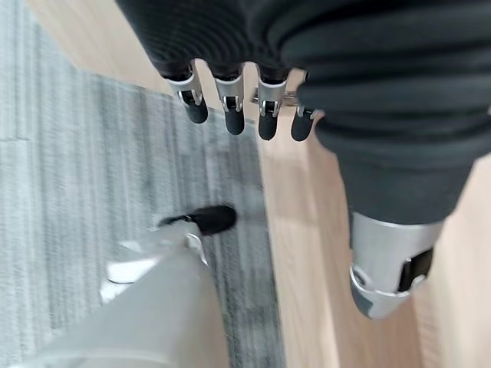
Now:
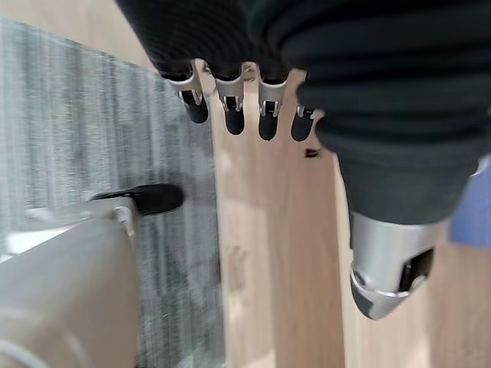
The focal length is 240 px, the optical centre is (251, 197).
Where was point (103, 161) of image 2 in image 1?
[166, 188]
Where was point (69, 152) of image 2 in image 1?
[139, 181]
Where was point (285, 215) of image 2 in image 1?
[338, 231]
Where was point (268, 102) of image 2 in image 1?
on the gripper
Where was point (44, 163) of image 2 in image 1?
[119, 193]
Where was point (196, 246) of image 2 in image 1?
[250, 264]
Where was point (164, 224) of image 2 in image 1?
[220, 243]
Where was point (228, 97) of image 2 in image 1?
on the gripper
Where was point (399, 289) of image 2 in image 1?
on the gripper
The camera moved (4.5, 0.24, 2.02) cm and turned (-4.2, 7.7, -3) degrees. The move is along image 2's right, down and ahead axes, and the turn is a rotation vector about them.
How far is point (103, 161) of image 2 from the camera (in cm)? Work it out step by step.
Match in image 1: (166, 188)
Lens distortion: small
Corrected for the turn = (166, 188) rotated by (4.2, -7.7, 3) degrees = (128, 164)
Shift in x = 128 - 103 = 25 px
Pixels from centre = 128 - 251 = -123 px
Depth = (focal length · move right - pixels from centre · move ahead) / shift = (240 · 4.5 - (-123) · 2.02) / 25 = (1080 - (-248.46)) / 25 = 1328.46 / 25 = 53.1 cm
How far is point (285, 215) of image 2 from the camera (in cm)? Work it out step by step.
Match in image 1: (338, 231)
Lens distortion: small
Corrected for the turn = (338, 231) rotated by (4.2, -7.7, 3) degrees = (301, 216)
Shift in x = 301 - 285 = 16 px
Pixels from centre = 301 - 251 = 50 px
Depth = (focal length · move right - pixels from centre · move ahead) / shift = (240 · 4.5 - 50 · 2.02) / 16 = (1080 - 101) / 16 = 979 / 16 = 61.2 cm
